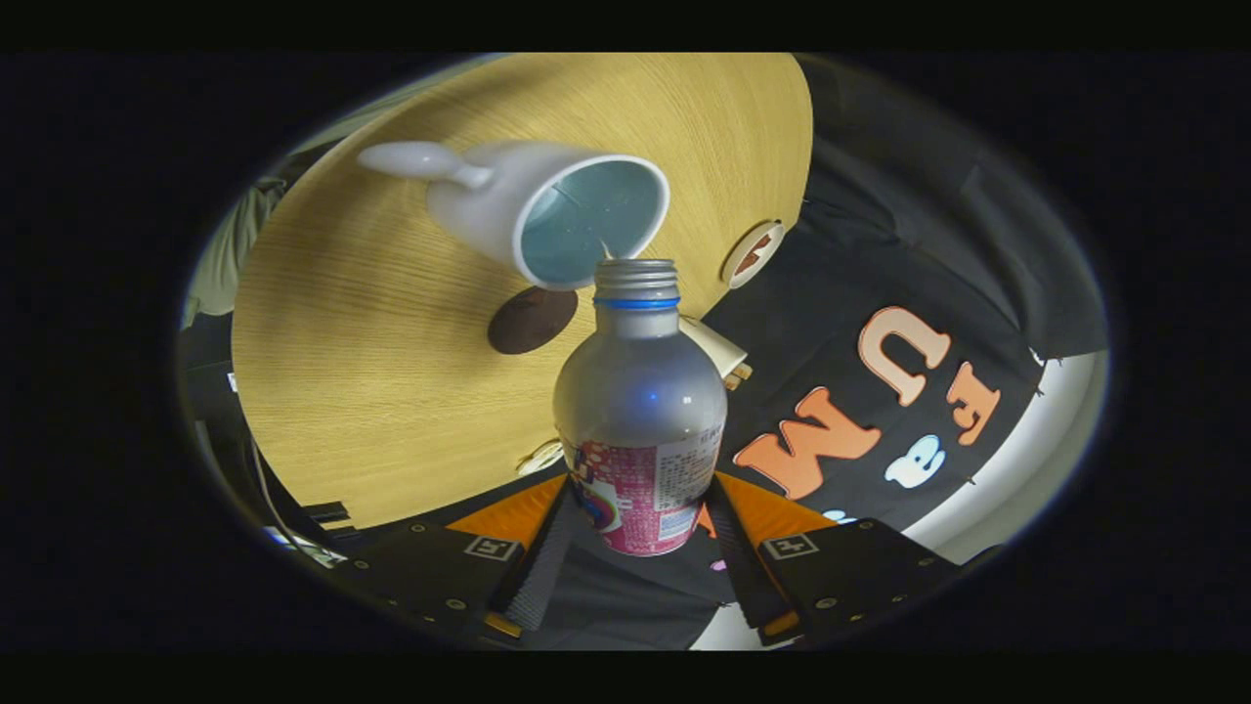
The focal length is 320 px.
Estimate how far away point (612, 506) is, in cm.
11.9
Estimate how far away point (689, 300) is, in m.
0.542
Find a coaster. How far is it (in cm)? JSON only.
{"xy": [531, 320], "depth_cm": 28.2}
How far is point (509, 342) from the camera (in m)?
0.279
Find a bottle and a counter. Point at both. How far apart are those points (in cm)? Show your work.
Bottle: pixel (641, 411), depth ≈ 9.8 cm
Counter: pixel (391, 342), depth ≈ 17.2 cm
Difference across the image ≈ 17.7 cm
Depth difference = 17.2 - 9.8 = 7.4 cm
Straight-line distance = √(difference across the image² + depth difference²) = √(17.7² + 7.4²) = 19.2 cm
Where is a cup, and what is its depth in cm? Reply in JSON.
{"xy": [547, 210], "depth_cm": 15.5}
